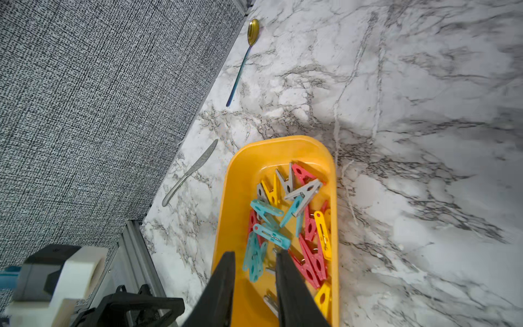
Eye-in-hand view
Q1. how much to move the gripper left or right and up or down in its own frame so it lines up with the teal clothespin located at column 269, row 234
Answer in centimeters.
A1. You'd move 2.1 centimeters right and 12.8 centimeters down.

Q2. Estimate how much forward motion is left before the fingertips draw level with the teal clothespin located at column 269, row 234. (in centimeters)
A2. About 13.5 centimeters along the axis.

